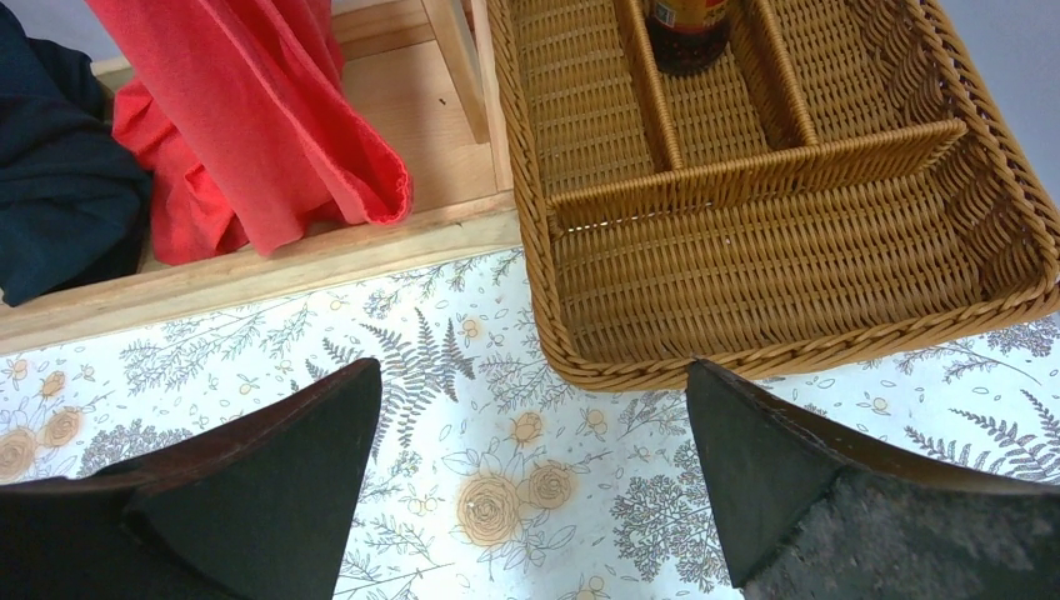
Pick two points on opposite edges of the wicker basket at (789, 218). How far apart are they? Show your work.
Actual span ~ 29.4 cm
Edge pixels: (516, 202), (1014, 141)
Span in pixels = sqrt((1014 - 516)**2 + (202 - 141)**2) = 502 px
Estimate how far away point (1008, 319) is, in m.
0.279
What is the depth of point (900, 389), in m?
0.331
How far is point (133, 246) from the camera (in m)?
0.418
